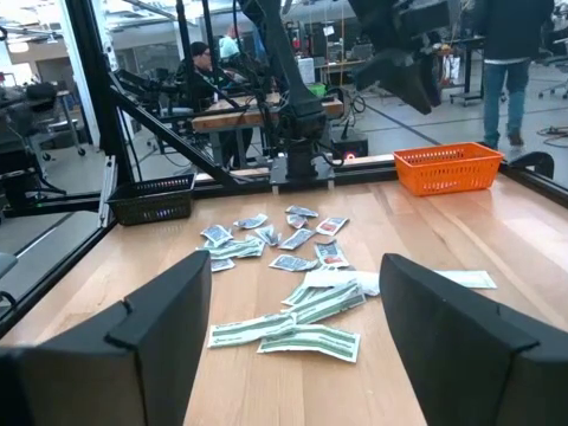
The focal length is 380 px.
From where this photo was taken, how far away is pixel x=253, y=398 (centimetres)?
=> 29.1 cm.
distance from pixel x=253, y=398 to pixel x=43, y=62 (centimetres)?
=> 480.9 cm.
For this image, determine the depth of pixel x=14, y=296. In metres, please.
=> 0.485 m.
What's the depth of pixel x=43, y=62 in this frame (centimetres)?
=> 396.9 cm.
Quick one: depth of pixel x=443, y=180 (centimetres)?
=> 64.0 cm.
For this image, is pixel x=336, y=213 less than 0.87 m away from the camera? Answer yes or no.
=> Yes.
